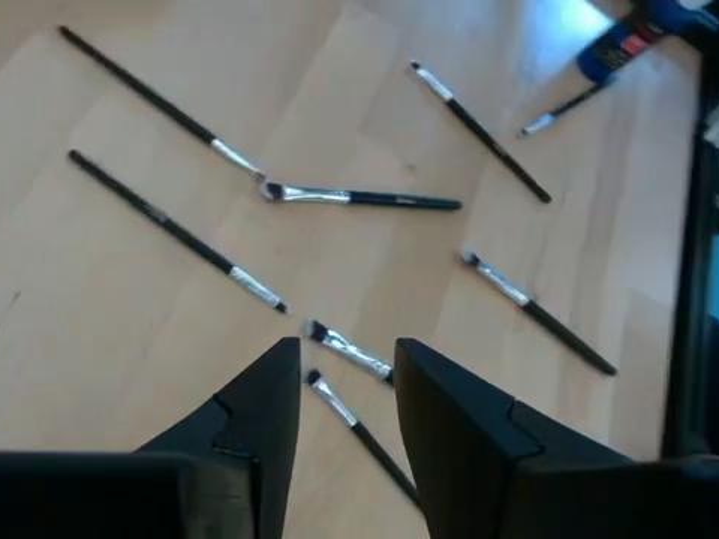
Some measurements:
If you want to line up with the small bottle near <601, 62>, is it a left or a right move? Right.
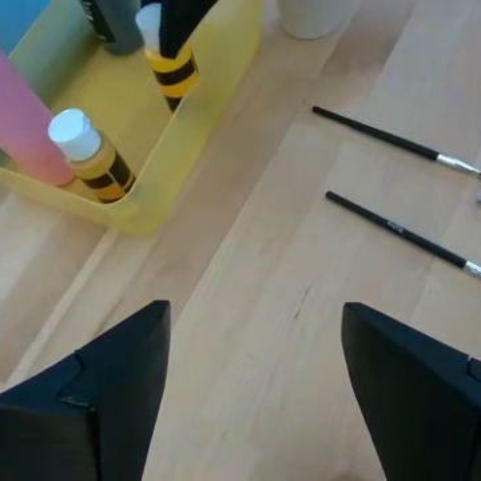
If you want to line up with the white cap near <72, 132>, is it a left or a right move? Left.
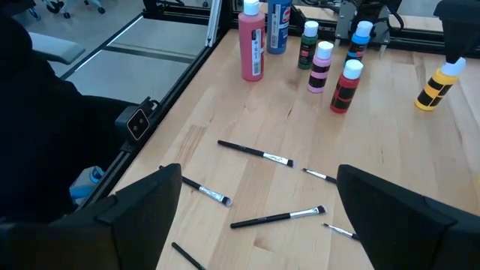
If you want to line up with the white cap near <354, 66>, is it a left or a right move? Right.
